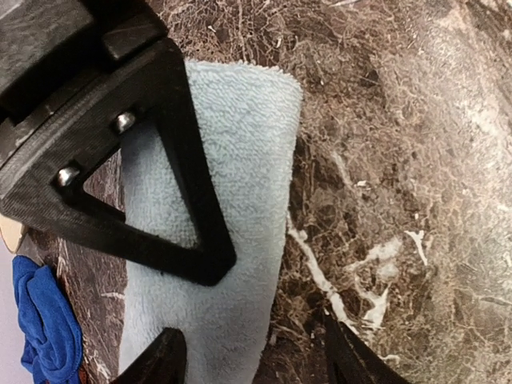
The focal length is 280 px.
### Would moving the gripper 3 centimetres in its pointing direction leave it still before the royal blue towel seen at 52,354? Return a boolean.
True

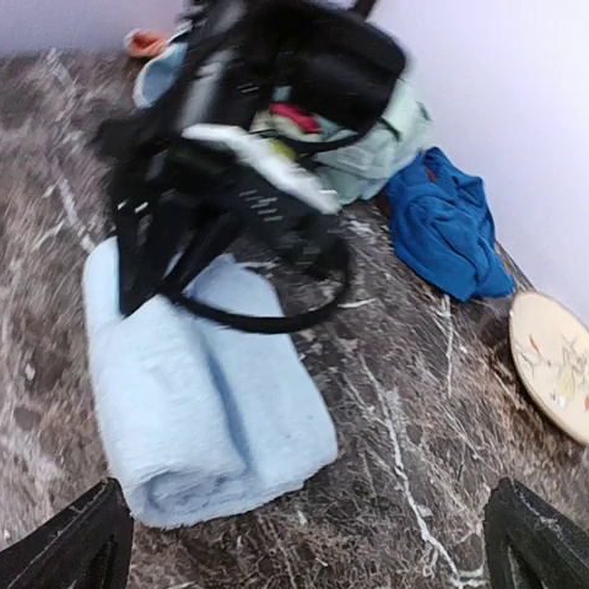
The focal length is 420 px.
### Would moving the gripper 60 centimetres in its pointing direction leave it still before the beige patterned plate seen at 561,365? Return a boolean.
False

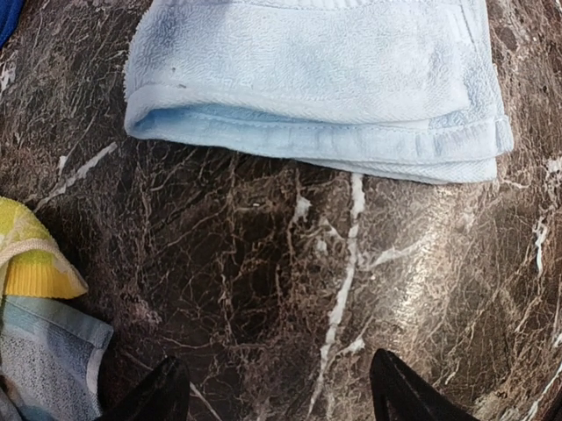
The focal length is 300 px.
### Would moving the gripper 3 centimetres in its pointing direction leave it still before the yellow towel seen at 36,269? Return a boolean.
True

